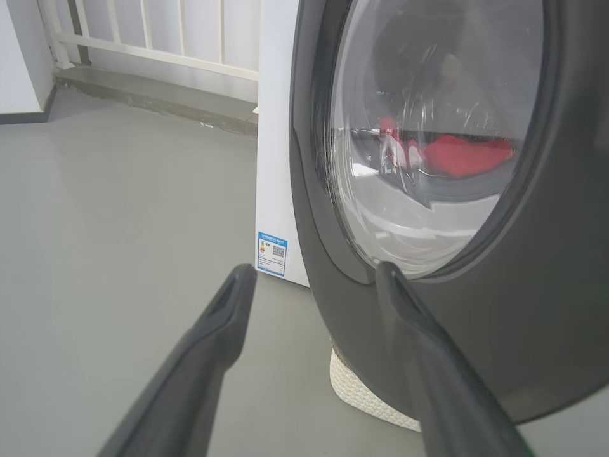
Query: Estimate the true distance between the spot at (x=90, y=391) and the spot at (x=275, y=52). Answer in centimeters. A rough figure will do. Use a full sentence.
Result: The distance separating the spot at (x=90, y=391) and the spot at (x=275, y=52) is roughly 58 centimeters.
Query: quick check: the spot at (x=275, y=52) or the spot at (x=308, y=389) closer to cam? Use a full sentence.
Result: Comparing the spot at (x=275, y=52) with the spot at (x=308, y=389), the nearer to the camera is the spot at (x=275, y=52).
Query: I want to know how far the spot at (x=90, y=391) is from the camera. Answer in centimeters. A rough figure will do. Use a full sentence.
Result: The range from the camera to the spot at (x=90, y=391) is 46 centimeters.
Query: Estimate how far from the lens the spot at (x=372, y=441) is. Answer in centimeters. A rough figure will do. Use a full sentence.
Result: In camera coordinates, the spot at (x=372, y=441) has a depth of 49 centimeters.
